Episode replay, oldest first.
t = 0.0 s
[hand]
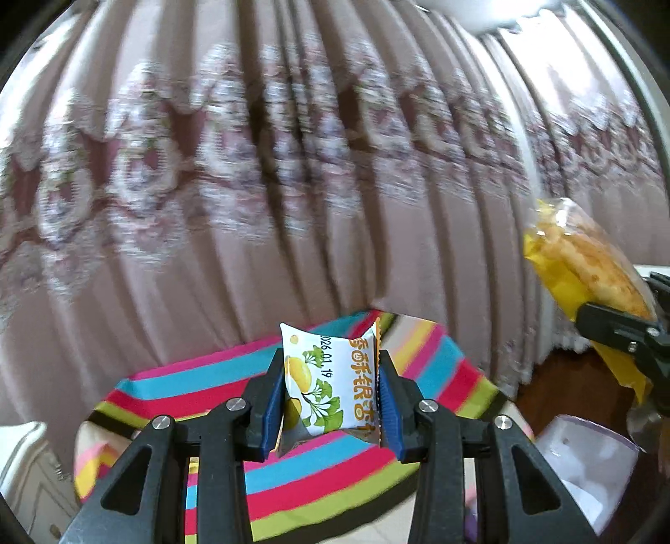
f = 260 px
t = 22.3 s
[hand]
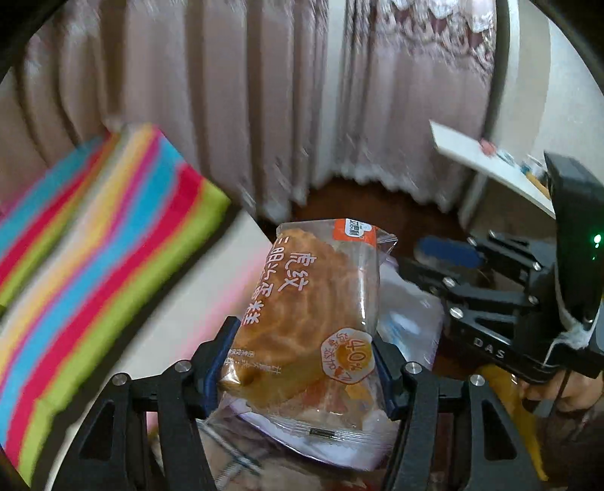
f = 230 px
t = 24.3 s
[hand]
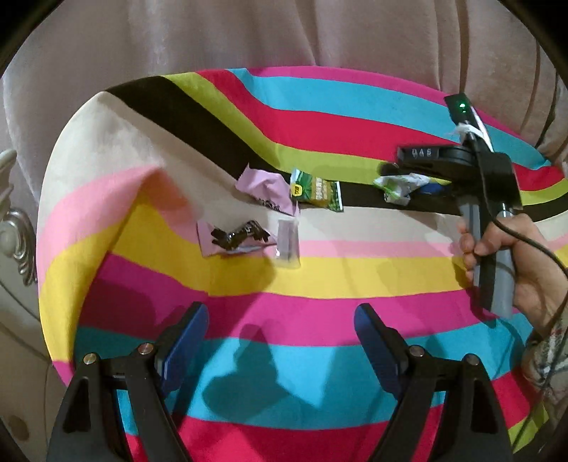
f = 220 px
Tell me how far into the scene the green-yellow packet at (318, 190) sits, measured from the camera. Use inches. 10.1
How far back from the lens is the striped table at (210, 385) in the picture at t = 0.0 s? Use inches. 24.7
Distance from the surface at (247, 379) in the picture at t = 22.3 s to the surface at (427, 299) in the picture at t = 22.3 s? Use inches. 13.7
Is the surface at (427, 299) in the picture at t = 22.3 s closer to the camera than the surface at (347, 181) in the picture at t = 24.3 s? nope
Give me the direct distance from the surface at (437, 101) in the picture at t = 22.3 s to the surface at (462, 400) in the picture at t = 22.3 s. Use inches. 61.2
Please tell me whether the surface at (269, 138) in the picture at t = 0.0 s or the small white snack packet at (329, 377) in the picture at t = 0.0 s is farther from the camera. surface at (269, 138) in the picture at t = 0.0 s
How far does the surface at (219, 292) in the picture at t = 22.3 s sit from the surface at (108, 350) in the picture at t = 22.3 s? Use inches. 7.0
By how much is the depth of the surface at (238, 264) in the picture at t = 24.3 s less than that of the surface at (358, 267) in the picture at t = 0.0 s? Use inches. 20.7
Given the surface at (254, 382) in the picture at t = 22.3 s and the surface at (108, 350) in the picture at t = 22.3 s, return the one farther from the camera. surface at (108, 350) in the picture at t = 22.3 s
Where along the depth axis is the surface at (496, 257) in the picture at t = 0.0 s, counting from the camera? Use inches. 34.4
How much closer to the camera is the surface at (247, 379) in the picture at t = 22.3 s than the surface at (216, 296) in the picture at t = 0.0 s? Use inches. 21.9
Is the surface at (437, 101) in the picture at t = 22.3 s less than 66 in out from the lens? yep
